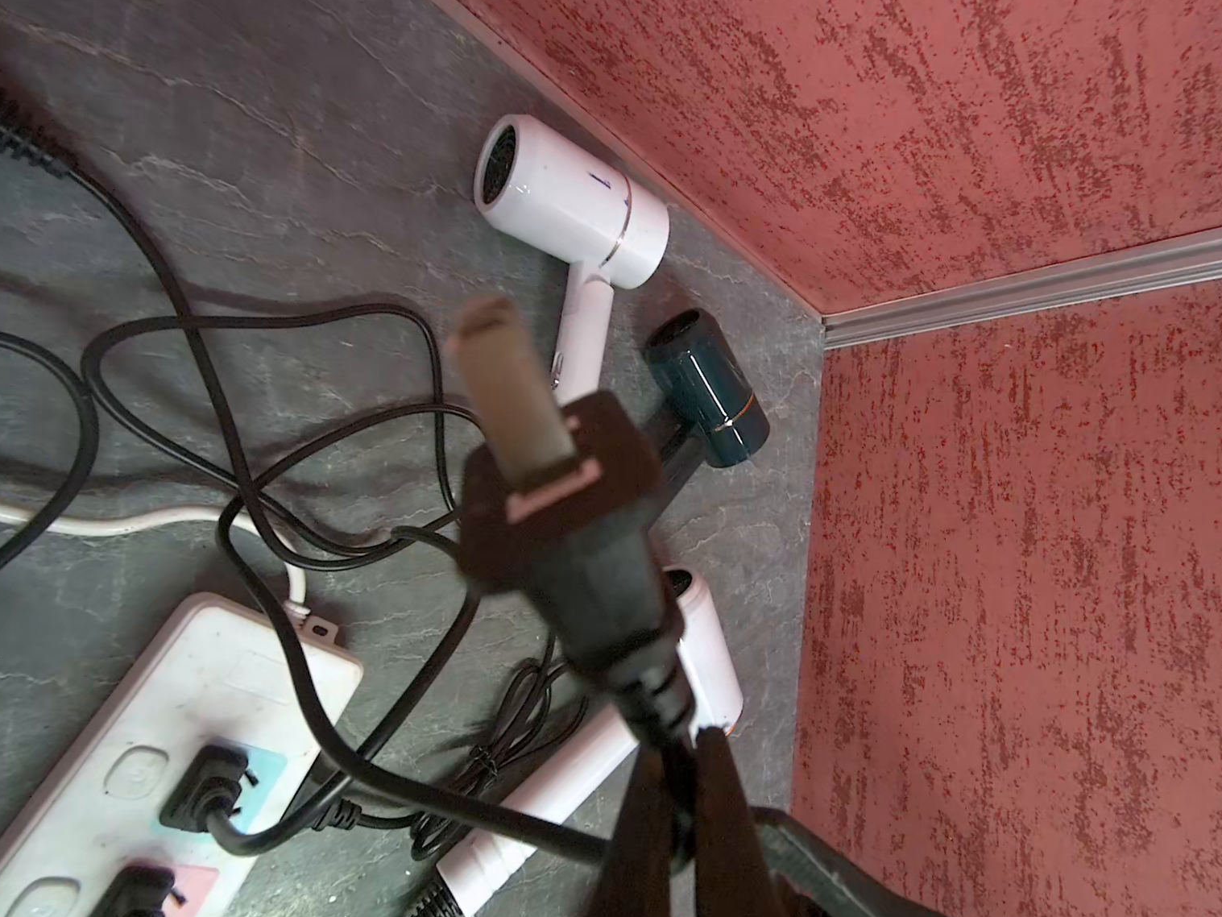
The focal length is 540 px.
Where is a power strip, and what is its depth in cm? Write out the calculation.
Location: (87, 848)
Edge pixels: (66, 754), (240, 885)
Span in the image = √((240 − 66)² + (885 − 754)²) = 218 px
Real span ≈ 8.5 cm
Depth = focal length × real span ÷ span in the image = 540 × 8.5 ÷ 218 = 21.1 cm
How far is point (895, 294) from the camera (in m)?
0.67
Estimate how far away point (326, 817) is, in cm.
26.2
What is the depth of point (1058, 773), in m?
0.51
